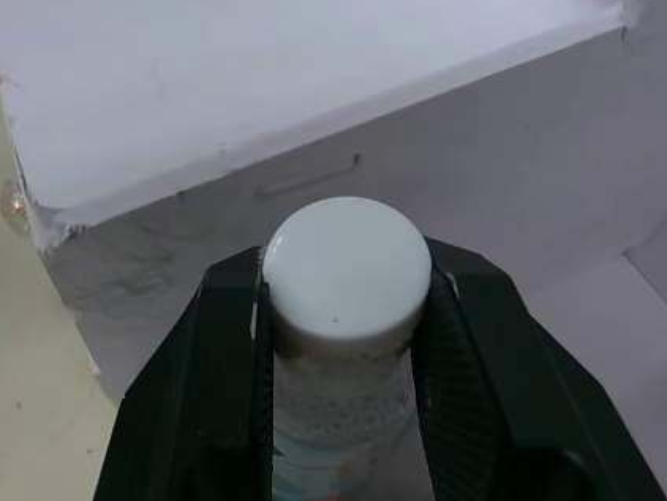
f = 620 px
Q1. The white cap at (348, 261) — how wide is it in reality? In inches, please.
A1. Somewhere near 0.9 inches.

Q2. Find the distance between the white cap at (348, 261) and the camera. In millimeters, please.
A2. The camera is 84 millimeters from the white cap at (348, 261).

